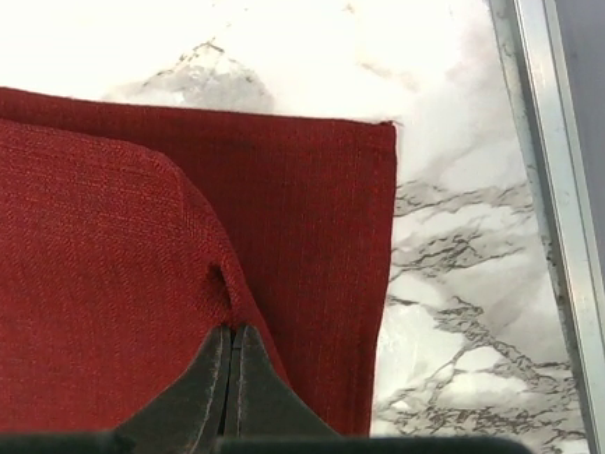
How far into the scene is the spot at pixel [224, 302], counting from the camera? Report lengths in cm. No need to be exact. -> 21 centimeters.
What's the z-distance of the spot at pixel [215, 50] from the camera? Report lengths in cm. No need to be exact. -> 19 centimeters.
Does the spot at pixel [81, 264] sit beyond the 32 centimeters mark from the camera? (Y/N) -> N.
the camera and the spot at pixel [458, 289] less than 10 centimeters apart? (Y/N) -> N.
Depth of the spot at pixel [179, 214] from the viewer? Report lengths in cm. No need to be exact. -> 20 centimeters.
